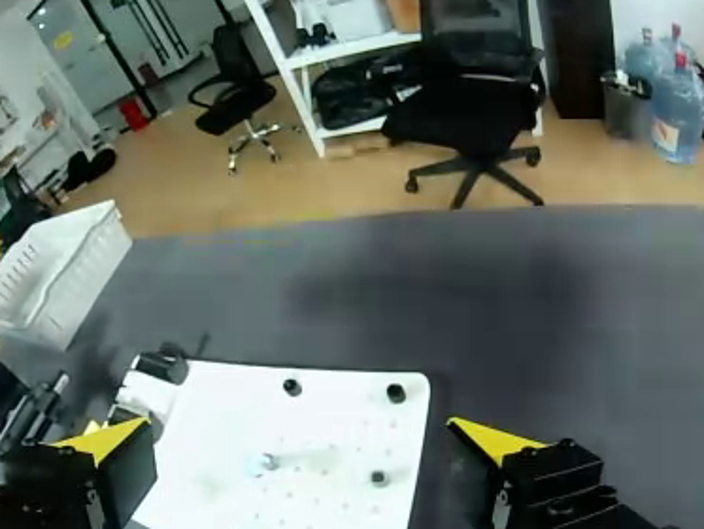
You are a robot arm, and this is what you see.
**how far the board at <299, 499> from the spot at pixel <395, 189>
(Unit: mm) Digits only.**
1568

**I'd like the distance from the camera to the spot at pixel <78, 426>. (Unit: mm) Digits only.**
335

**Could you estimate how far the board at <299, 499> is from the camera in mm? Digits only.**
230

